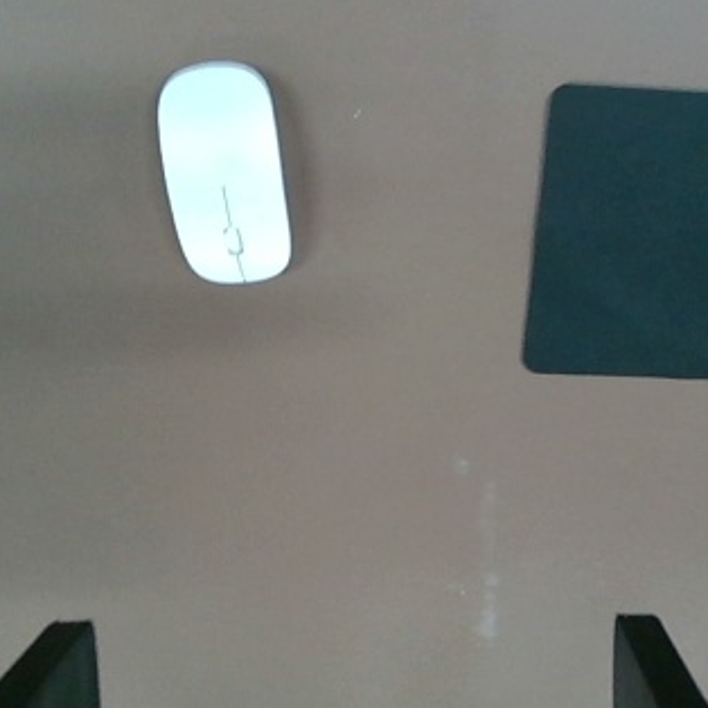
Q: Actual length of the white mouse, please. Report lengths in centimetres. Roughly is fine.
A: 11cm.
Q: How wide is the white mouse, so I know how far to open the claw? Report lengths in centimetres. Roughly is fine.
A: 6cm.
